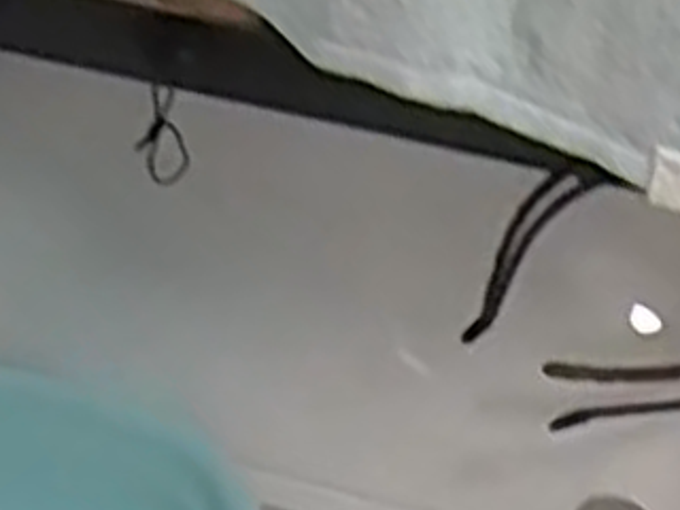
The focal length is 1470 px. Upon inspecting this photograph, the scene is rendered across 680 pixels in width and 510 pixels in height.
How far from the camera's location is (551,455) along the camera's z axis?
754mm

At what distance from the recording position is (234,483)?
2.606 ft

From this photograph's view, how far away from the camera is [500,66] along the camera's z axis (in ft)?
1.625

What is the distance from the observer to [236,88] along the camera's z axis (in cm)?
63.4

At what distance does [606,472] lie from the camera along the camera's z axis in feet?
2.450

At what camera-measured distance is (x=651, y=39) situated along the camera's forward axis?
0.475 metres

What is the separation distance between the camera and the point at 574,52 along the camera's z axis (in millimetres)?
486
